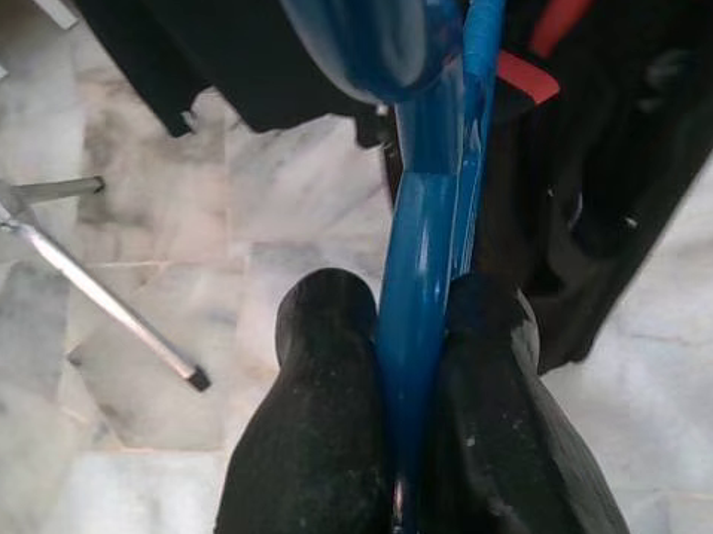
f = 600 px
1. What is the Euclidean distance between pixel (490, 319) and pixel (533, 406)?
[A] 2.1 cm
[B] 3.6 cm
[A]
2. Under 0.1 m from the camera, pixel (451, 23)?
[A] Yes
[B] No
[A]
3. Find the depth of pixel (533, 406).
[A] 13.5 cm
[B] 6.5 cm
[B]
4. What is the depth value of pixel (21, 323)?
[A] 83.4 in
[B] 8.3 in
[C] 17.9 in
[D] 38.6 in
[D]
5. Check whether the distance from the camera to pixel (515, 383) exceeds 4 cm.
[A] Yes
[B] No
[A]
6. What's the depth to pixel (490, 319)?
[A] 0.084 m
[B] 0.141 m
[A]
